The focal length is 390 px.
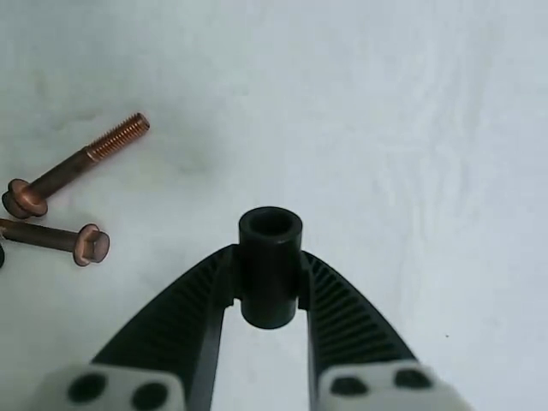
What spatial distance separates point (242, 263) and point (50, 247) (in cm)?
11.3

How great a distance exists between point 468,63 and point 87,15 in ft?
0.576

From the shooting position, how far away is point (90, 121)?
18.4cm

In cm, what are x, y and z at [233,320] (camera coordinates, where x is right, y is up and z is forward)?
(-2.5, -6.0, 20.1)

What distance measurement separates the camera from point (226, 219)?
191mm

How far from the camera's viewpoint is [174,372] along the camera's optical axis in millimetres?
79

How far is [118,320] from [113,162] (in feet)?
0.268

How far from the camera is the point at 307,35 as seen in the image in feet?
0.580

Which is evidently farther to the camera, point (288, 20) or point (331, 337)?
point (288, 20)

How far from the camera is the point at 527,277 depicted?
7.71 inches

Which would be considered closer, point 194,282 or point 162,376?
point 162,376

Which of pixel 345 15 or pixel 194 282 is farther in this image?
pixel 345 15

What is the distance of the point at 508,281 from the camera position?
19.6 centimetres

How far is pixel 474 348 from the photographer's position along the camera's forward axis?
7.98 inches

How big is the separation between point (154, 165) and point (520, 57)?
17.8 centimetres

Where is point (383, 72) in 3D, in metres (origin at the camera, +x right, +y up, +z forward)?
(0.047, 0.062, 0.179)

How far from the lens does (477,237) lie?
19.2 centimetres

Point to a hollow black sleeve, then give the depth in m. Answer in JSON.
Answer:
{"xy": [269, 265], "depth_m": 0.121}
